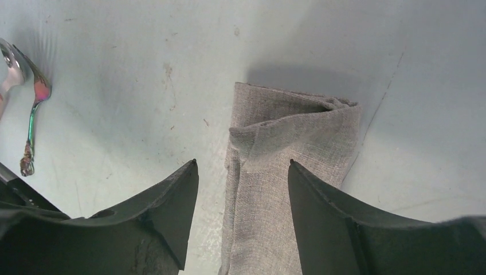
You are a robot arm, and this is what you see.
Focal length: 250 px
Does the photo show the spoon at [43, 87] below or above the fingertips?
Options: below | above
above

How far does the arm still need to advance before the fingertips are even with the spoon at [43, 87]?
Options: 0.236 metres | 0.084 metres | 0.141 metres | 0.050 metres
0.141 metres

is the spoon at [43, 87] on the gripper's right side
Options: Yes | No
No

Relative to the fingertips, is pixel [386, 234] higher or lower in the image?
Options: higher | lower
lower

